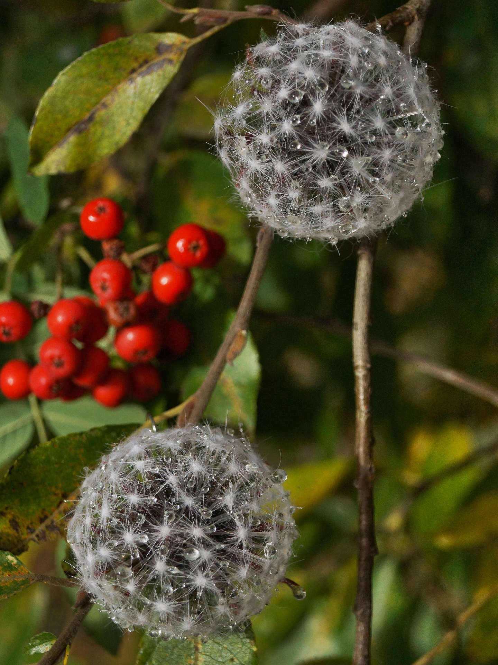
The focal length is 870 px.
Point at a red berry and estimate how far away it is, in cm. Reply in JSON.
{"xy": [138, 342], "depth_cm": 17.1}
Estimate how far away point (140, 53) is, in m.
0.166
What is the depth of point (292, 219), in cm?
14.3
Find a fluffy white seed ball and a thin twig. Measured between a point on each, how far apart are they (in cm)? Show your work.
Fluffy white seed ball: pixel (182, 531), depth ≈ 13.6 cm
Thin twig: pixel (232, 334), depth ≈ 15.1 cm
Difference across the image ≈ 3.2 cm
Depth difference = 15.1 - 13.6 = 1.5 cm
Total distance = sqrt(difference across the image^2 + depth difference^2) = sqrt(3.2^2 + 1.5^2) = 3.5 cm
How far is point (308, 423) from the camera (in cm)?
25.2
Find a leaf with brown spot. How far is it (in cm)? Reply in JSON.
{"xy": [101, 100], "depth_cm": 16.8}
